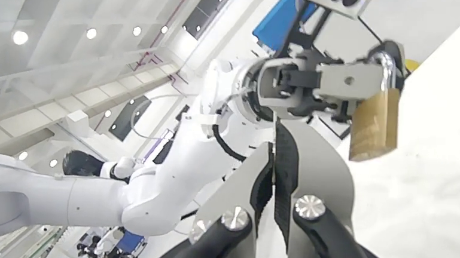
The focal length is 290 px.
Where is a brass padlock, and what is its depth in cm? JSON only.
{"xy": [375, 118], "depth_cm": 16.3}
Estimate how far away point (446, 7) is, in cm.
248.3
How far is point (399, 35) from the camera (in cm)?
297.9
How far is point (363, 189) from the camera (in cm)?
46.8
